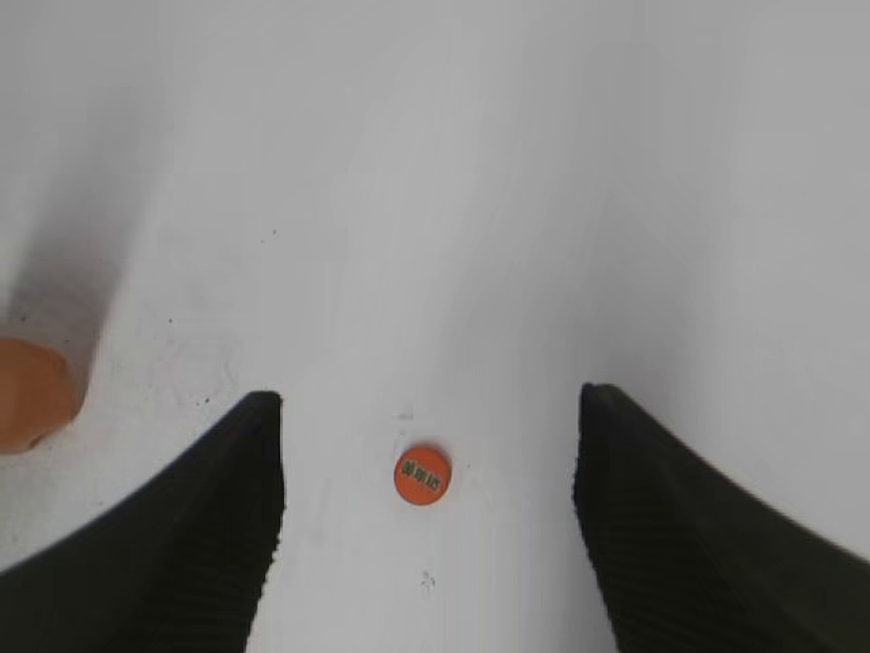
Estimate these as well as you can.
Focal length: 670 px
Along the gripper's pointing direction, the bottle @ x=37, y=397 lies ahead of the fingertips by 7.6 inches.
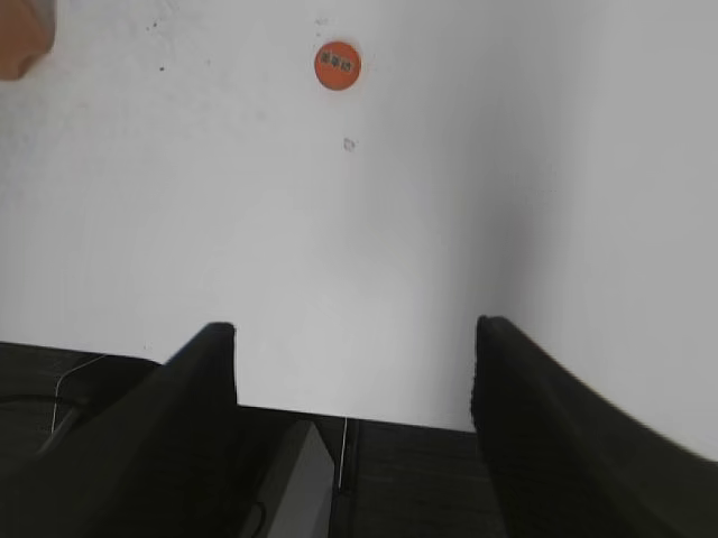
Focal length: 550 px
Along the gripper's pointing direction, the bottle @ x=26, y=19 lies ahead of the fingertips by 10.9 inches.
